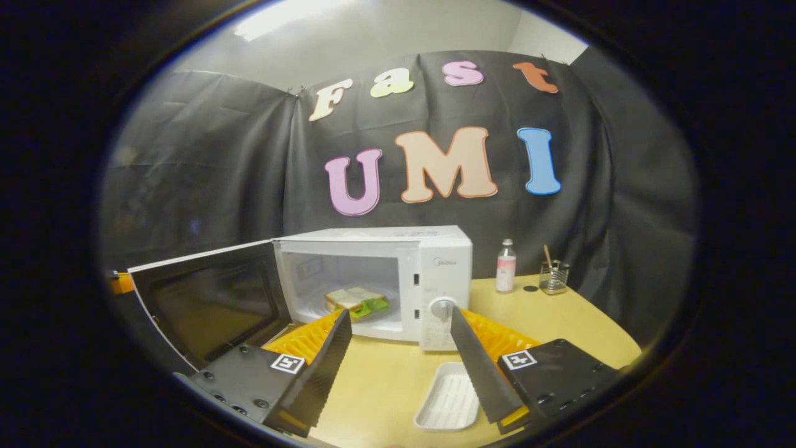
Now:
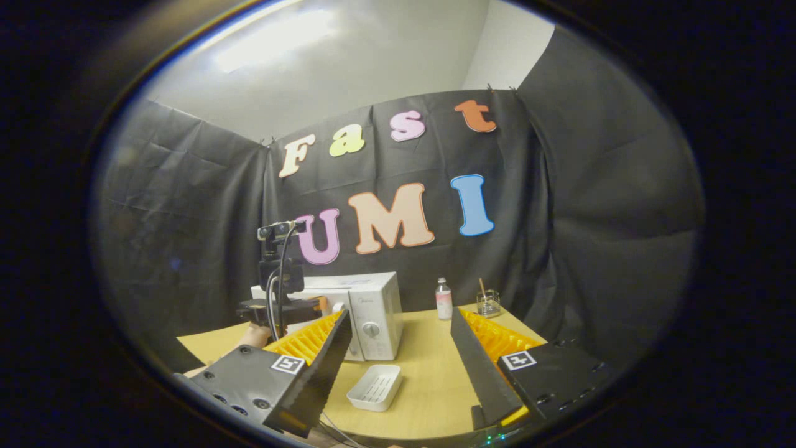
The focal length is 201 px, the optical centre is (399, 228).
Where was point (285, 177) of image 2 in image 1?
[316, 120]
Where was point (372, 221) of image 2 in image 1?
[424, 164]
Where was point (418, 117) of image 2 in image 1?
[474, 67]
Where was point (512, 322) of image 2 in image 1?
[576, 300]
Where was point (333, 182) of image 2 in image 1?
[375, 121]
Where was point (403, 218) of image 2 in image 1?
[462, 163]
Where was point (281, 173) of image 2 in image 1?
[311, 117]
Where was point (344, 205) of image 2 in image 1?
[389, 145]
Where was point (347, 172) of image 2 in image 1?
[393, 112]
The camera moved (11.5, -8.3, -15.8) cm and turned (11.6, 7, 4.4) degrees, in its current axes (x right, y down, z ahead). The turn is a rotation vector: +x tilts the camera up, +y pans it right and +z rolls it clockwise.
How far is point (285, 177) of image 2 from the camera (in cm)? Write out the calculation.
In image 1: (316, 120)
Lens distortion: too large to triangulate
Depth ~ 110.7 cm
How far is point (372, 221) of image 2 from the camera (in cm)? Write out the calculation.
In image 1: (424, 164)
Lens distortion: too large to triangulate
Depth ~ 94.0 cm
